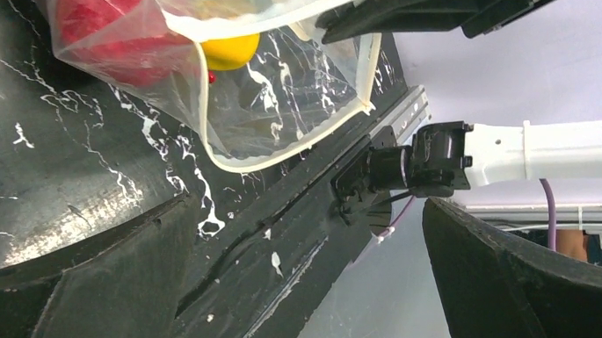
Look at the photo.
Operator: Where should a text box go to avoid covering the red fruit at <120, 45>, right or left?
1. right 2. left
Robot: 1.
Operator: Which way, right or left, would I slide the gripper in a photo edit to move it away from the red fruit at <120, 45>?
1. left 2. right
Robot: 2.
